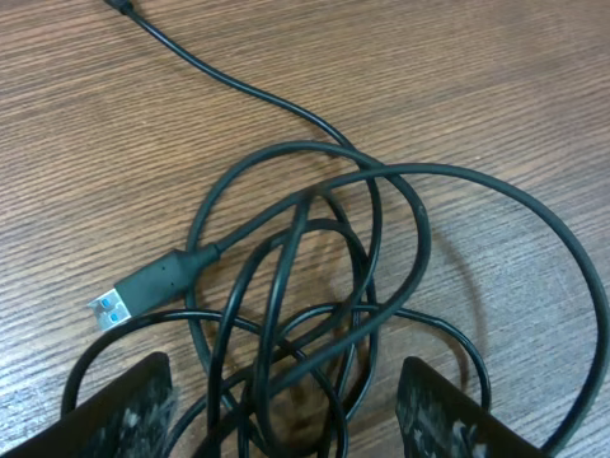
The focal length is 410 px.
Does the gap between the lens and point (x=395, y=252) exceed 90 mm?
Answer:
yes
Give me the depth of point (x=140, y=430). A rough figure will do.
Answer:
75 mm
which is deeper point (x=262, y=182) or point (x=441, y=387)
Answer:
point (x=262, y=182)
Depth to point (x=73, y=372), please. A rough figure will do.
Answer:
137 mm
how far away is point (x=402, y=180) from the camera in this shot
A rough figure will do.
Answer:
166 mm
